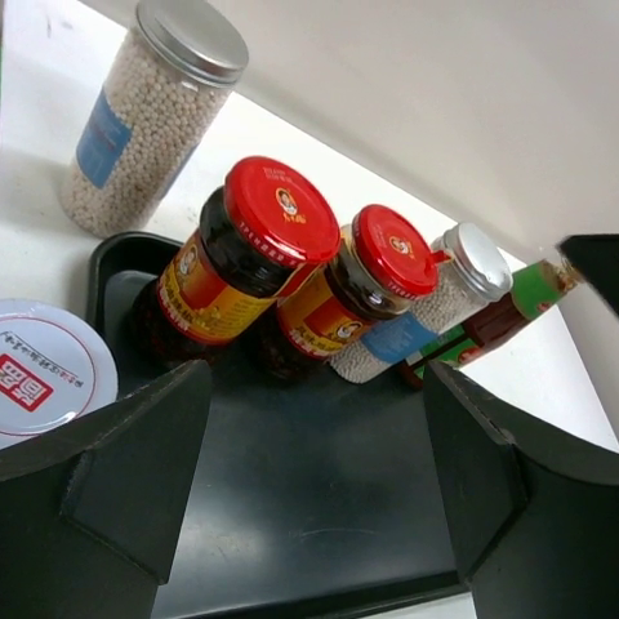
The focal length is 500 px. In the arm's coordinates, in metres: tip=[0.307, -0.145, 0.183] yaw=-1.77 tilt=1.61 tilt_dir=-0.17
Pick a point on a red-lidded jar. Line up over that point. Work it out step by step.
Red-lidded jar: pixel (267, 231)
Going straight down, the gripper lands at: (106, 530)
Offset right in the image ≈ -0.006 m, ignoring height (the point only appears right of the landing spot because of the viewpoint)
Offset up in the image ≈ 0.094 m
Image right, in the arm's axes = (cos(yaw), sin(yaw)) = (cos(-1.77), sin(-1.77)) = (-0.198, -0.980)
Image up, in the arm's axes = (-sin(yaw), cos(yaw)) = (0.980, -0.198)
Move = offset right × image right + offset up × image up = -0.006 × (-0.198, -0.980) + 0.094 × (0.980, -0.198) = (0.093, -0.013) m
Goal = tip + move = (0.307, -0.145) + (0.093, -0.013) = (0.400, -0.158) m
Distance to move = √(0.093² + (-0.013)²) = 0.094 m
Lined up to begin with (within 0.02 m)? 0.094 ≥ 0.02, so no
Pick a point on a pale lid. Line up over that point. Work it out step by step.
Pale lid: pixel (18, 368)
Going straight down, the gripper lands at: (106, 530)
Offset right in the image ≈ -0.070 m
Offset up in the image ≈ 0.013 m
Image right, in the arm's axes = (cos(yaw), sin(yaw)) = (cos(-1.77), sin(-1.77)) = (-0.198, -0.980)
Image up, in the arm's axes = (-sin(yaw), cos(yaw)) = (0.980, -0.198)
Move = offset right × image right + offset up × image up = -0.070 × (-0.198, -0.980) + 0.013 × (0.980, -0.198) = (0.027, 0.066) m
Goal = tip + move = (0.307, -0.145) + (0.027, 0.066) = (0.334, -0.079) m
Distance to move = √(0.027² + 0.066²) = 0.071 m
Lined up to begin with (within 0.02 m)? 0.071 ≥ 0.02, so no
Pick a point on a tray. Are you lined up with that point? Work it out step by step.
Tray: pixel (316, 519)
Going straight down, the gripper lands at: (106, 530)
Offset right in the image ≈ 0.128 m
Offset up in the image ≈ 0.036 m
Image right, in the arm's axes = (cos(yaw), sin(yaw)) = (cos(-1.77), sin(-1.77)) = (-0.198, -0.980)
Image up, in the arm's axes = (-sin(yaw), cos(yaw)) = (0.980, -0.198)
Move = offset right × image right + offset up × image up = 0.128 × (-0.198, -0.980) + 0.036 × (0.980, -0.198) = (0.010, -0.133) m
Goal = tip + move = (0.307, -0.145) + (0.010, -0.133) = (0.317, -0.278) m
Distance to move = √(0.010² + (-0.133)²) = 0.133 m
Lined up (within 0.02 m)? 0.133 ≥ 0.02, so no
